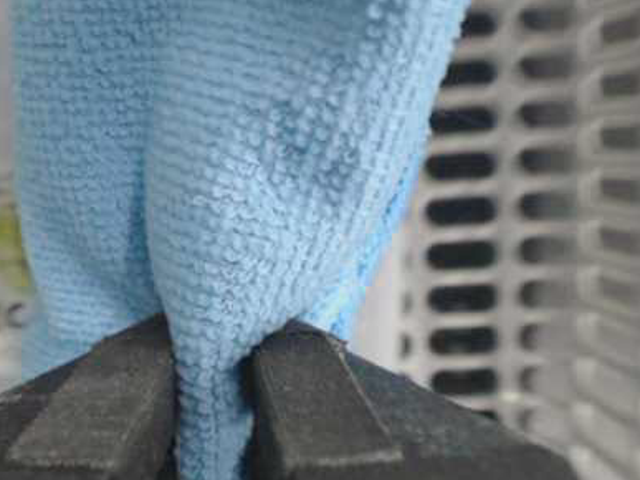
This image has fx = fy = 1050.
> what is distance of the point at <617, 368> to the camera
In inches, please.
12.0 in
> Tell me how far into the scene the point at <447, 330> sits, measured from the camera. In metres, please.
0.346 m
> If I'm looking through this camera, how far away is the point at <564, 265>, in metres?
0.327 m
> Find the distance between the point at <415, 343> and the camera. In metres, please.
0.339 m
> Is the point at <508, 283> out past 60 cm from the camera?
no
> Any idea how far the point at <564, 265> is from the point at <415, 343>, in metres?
0.052 m
